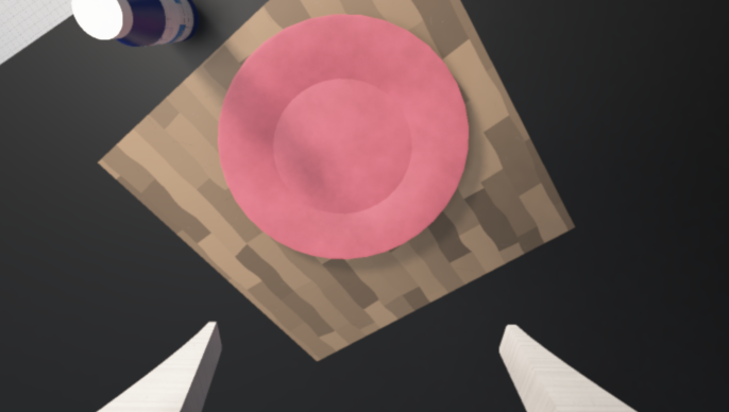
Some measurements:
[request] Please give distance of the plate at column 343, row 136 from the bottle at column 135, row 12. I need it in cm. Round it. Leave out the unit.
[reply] 20
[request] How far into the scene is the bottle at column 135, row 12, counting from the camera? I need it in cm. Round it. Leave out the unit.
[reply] 23
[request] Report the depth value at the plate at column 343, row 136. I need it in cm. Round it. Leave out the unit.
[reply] 38
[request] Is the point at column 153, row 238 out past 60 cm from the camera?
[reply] No
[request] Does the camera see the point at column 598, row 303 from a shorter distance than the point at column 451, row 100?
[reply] No
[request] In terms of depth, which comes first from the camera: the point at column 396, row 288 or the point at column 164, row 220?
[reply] point at column 164, row 220
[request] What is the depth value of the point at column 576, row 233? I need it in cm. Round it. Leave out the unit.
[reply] 46
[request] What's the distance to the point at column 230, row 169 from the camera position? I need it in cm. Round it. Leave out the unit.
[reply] 38
